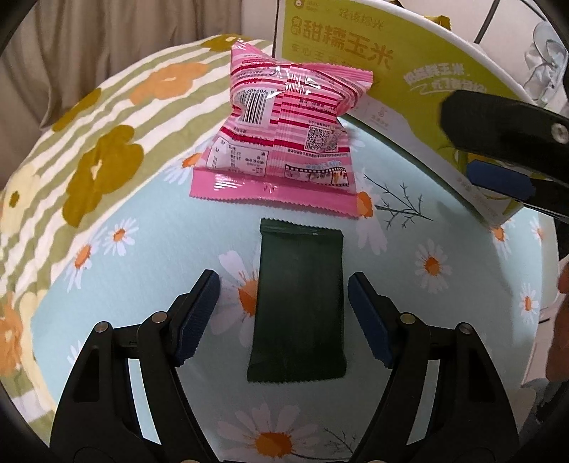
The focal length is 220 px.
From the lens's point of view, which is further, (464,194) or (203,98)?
(203,98)

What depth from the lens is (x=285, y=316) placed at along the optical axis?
4.50 inches

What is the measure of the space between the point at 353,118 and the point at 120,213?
246 mm

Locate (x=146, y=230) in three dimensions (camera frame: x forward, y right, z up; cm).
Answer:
(13.4, -10.0, -0.9)

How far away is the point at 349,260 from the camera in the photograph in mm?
136

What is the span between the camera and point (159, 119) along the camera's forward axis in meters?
0.47

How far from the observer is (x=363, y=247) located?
0.14 meters

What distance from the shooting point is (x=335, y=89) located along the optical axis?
115mm

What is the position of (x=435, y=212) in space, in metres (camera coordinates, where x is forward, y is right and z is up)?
(0.162, 0.133, 0.005)

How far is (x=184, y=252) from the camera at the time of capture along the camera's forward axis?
0.13 metres

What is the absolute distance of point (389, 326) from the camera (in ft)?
0.23

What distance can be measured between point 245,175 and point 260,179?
0.01 metres

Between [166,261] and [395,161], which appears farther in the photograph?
[395,161]

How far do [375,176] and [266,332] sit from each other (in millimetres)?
145

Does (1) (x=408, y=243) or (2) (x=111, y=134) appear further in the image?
(2) (x=111, y=134)

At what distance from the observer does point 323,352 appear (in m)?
0.11
